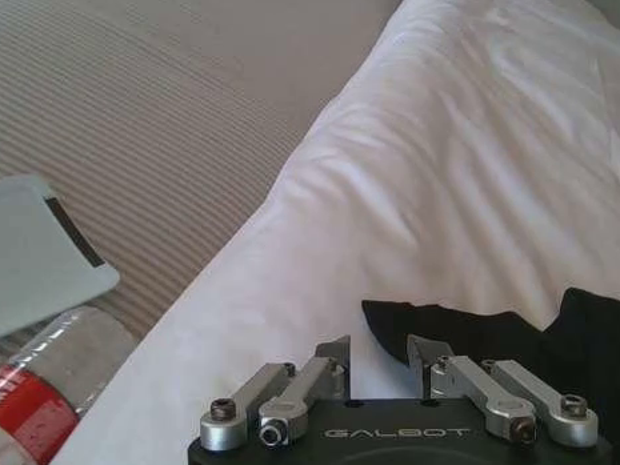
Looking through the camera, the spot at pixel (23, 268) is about 0.424 m away.
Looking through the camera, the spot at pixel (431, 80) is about 0.570 m away.
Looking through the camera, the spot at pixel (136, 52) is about 0.695 m away.
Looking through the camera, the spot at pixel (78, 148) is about 0.543 m away.
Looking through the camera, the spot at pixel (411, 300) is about 0.314 m away.
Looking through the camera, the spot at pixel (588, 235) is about 0.454 m away.
